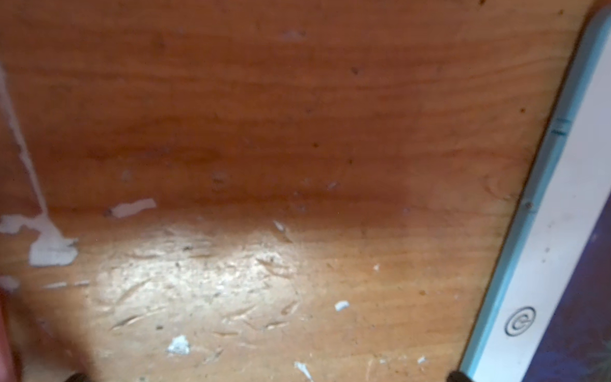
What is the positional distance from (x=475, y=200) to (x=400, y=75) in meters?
0.047

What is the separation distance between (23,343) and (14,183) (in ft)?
0.134

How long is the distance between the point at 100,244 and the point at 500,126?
0.355 ft

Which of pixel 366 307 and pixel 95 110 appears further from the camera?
pixel 366 307

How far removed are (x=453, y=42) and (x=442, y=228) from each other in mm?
50

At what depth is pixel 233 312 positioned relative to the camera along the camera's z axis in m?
0.096

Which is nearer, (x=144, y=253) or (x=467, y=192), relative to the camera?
(x=144, y=253)

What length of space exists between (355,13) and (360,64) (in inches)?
0.40

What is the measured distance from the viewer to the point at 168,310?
89mm

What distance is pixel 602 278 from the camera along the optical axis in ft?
0.470

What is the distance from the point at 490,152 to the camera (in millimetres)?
106

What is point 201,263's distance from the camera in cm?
8.7

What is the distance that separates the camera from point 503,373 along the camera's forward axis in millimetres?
148

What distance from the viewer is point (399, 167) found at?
9.7cm

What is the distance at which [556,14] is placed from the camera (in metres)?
0.095

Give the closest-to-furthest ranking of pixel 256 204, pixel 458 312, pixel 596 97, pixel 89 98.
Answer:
pixel 89 98
pixel 256 204
pixel 596 97
pixel 458 312

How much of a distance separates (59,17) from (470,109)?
0.096 m

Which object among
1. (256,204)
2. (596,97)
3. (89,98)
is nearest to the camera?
(89,98)

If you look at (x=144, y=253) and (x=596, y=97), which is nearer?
(x=144, y=253)

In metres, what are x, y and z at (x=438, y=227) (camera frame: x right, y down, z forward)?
(0.039, 0.010, 0.110)

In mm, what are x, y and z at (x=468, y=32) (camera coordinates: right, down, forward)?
(38, -35, 89)

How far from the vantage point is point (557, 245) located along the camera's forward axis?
0.415 ft

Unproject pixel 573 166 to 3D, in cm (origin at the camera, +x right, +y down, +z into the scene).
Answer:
(7.8, -0.7, 11.4)
